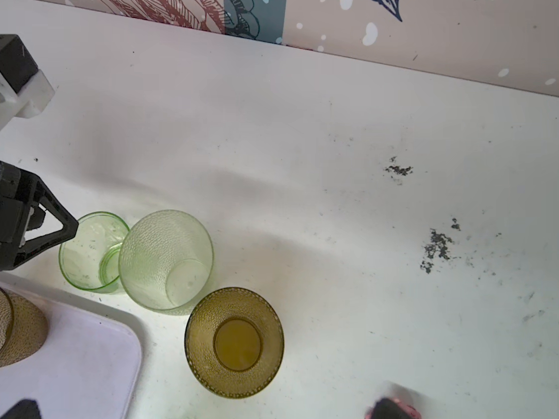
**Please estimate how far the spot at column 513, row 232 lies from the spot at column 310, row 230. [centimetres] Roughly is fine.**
21 cm

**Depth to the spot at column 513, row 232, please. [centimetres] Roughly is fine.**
41 cm

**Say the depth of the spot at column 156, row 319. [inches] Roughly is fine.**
13 in

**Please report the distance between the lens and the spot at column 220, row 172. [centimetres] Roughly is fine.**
41 cm

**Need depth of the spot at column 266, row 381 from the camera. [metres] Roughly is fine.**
0.25 m

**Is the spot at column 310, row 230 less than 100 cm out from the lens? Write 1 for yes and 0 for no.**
1

